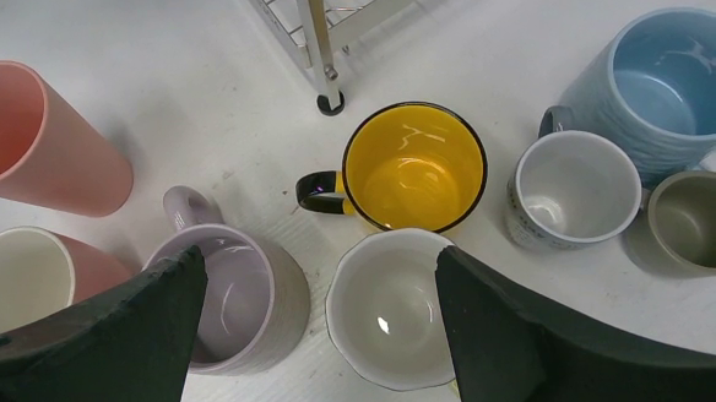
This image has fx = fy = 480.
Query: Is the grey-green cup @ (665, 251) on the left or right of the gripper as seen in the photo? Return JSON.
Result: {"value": "right"}
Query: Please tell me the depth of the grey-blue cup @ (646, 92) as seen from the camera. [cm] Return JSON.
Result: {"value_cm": 36.2}
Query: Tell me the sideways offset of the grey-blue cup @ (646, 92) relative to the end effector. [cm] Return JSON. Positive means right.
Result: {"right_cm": 24.7}
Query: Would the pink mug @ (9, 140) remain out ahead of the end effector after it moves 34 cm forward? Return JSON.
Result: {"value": false}
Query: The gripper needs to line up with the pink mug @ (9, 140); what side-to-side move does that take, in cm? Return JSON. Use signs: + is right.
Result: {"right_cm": -23.3}
